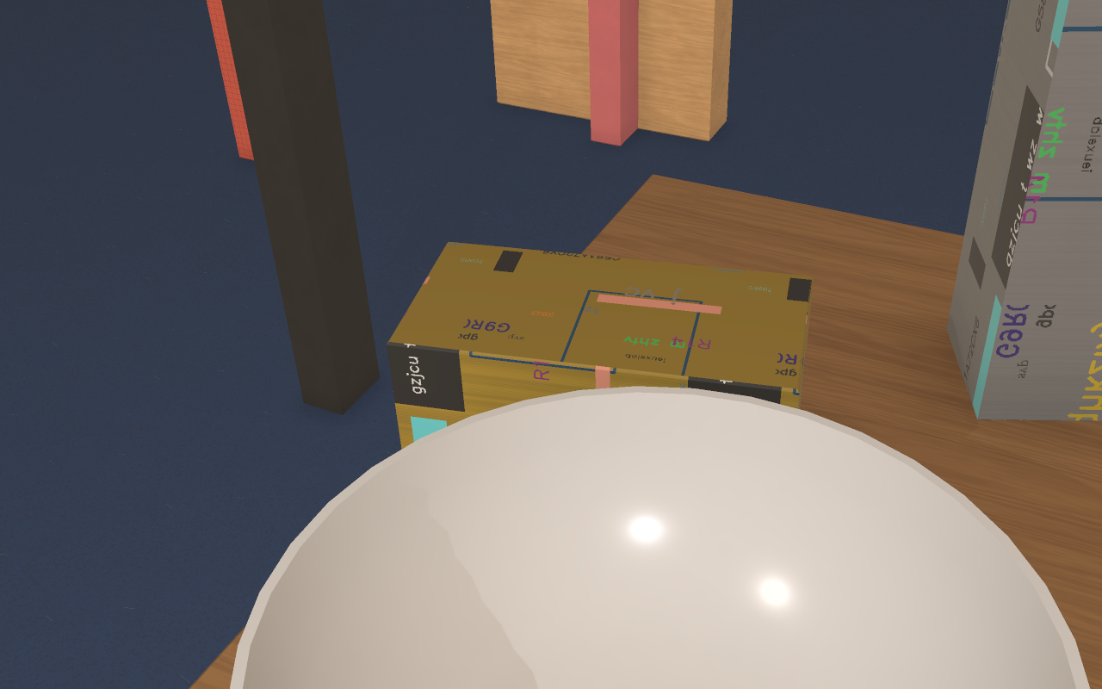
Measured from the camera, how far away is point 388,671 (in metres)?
0.334

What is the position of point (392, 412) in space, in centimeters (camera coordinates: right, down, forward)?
(-23.5, 10.0, 177.7)

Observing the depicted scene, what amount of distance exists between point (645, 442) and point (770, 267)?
0.670 feet

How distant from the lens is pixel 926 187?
7.419ft

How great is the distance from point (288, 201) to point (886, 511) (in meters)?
1.331

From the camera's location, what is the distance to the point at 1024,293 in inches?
16.47

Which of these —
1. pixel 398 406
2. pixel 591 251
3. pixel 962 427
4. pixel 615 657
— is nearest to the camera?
pixel 615 657

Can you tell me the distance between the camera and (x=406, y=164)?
2.418m

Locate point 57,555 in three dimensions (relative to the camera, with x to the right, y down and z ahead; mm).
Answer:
(-642, 275, 1562)

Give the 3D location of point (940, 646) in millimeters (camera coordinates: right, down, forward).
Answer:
(104, 81, 321)

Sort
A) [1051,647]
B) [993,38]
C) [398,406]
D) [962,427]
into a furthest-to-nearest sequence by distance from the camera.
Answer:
[993,38], [962,427], [398,406], [1051,647]

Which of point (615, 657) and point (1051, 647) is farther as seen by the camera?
point (615, 657)

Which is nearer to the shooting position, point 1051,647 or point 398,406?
point 1051,647

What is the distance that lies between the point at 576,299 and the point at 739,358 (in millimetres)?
61

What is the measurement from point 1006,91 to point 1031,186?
4.4cm

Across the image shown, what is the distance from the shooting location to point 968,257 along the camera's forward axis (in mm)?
466

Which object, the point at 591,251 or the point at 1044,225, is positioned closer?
the point at 1044,225

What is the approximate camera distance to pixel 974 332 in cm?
45.8

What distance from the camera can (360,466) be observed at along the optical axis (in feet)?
5.516

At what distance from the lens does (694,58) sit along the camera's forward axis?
2358mm

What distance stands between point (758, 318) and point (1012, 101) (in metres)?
0.121

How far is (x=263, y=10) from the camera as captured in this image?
1415mm
